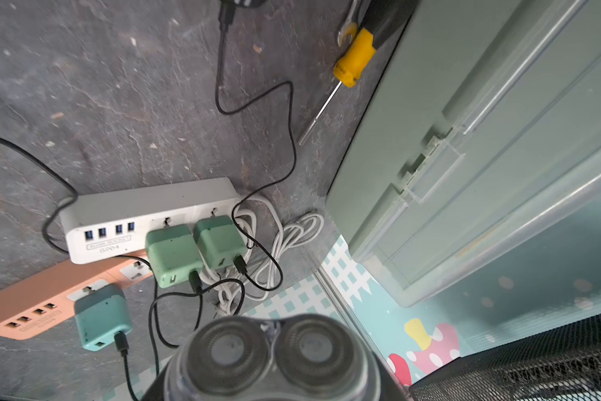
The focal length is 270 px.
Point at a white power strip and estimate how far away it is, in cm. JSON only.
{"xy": [108, 222], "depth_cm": 22.0}
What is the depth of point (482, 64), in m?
0.22
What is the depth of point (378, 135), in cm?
33.4
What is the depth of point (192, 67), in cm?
19.4
